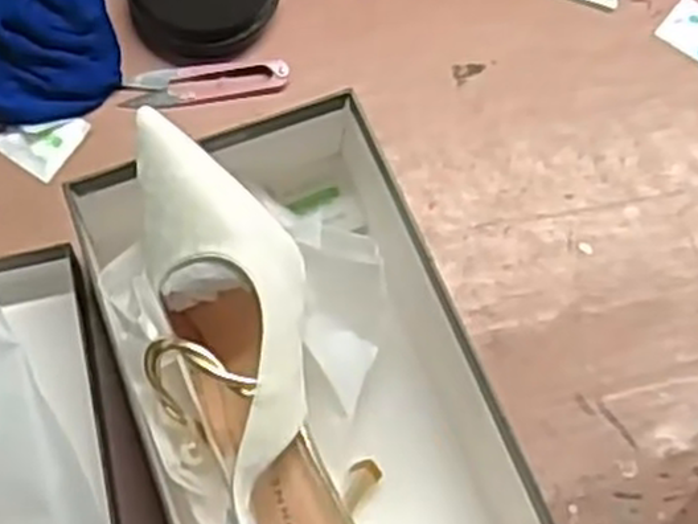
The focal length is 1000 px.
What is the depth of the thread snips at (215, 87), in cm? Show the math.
Endpoints: (120, 92), (290, 77)
True span ≈ 10.5 cm
Span in the image = √((290 - 120)² + (92 - 77)²) = 171 px
Depth = focal length · true span / span in the image = 1000 · 10.5 / 171 = 61.4 cm
